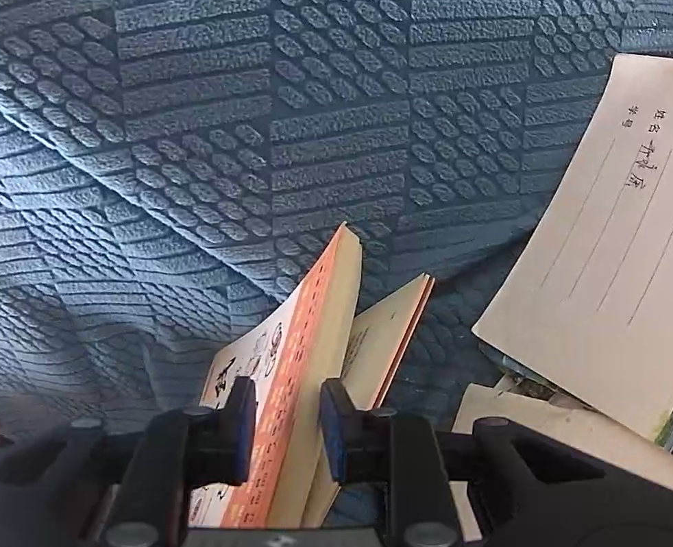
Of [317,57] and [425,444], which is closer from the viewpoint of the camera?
[425,444]

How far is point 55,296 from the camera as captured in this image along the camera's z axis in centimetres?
28.3

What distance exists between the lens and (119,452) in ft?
0.27

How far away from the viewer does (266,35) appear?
0.18 m

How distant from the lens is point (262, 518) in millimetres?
121

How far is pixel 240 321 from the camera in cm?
28.7

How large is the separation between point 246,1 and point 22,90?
0.10m

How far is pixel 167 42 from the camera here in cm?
17.8

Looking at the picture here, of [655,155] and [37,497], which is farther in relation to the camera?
[655,155]

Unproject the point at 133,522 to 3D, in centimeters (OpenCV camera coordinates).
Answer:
(-2.6, 3.3, 5.7)

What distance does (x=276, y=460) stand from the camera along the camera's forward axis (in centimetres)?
12.7

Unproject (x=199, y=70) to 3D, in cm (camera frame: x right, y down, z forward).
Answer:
(-5.4, -8.3, 18.7)

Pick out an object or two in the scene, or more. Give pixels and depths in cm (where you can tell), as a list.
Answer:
- blue textured sofa cover (138, 50): 17.7 cm
- photo-covered notebook (652, 269): 14.6 cm
- orange-banded white paperback book (310, 351)

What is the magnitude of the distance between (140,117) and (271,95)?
0.06m

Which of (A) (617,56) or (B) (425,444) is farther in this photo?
(A) (617,56)

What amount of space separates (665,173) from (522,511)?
150 millimetres

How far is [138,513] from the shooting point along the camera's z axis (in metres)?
0.06

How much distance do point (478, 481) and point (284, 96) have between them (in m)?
0.17
